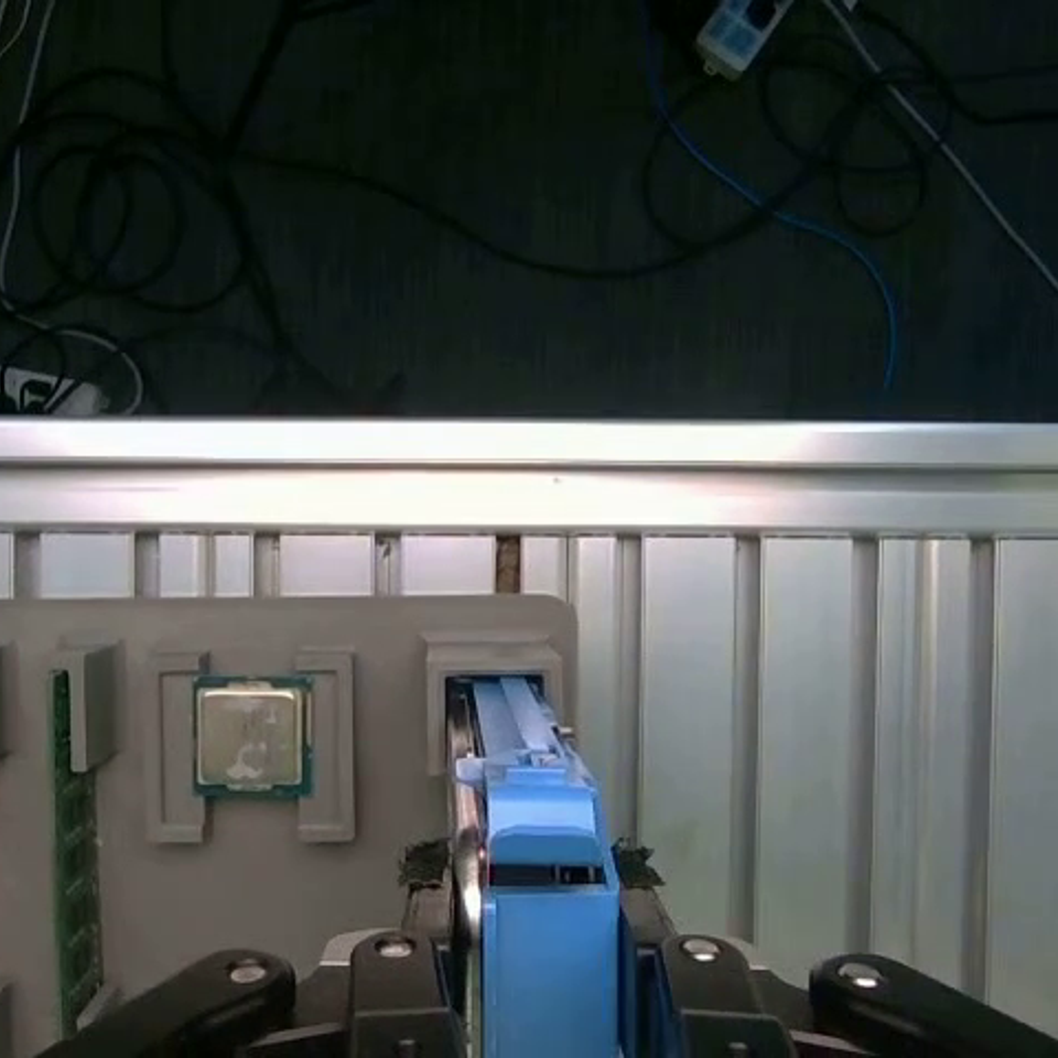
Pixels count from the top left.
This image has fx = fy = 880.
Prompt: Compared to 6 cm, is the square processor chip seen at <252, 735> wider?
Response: No

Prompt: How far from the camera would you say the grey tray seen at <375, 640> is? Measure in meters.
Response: 0.279 m

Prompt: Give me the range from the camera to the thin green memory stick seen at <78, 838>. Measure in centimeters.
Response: 26.3 cm

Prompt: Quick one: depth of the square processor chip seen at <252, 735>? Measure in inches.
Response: 10.5 in

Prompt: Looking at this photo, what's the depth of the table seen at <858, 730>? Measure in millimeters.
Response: 289 mm

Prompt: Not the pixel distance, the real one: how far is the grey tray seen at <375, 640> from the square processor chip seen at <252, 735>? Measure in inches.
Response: 1.9 in

